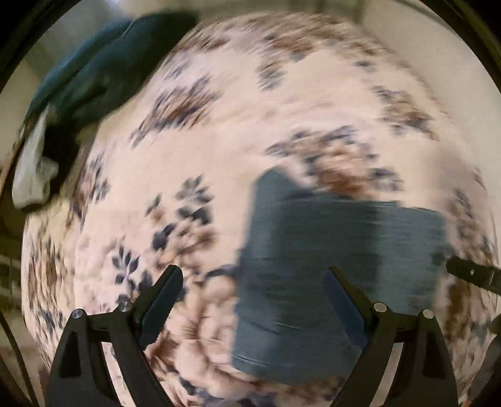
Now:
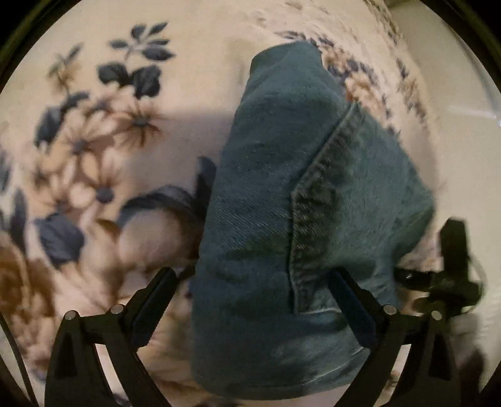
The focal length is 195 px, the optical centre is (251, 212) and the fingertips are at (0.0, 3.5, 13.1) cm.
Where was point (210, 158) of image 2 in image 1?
[245, 248]
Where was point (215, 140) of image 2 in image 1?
[245, 239]
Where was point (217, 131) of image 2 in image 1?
[245, 234]
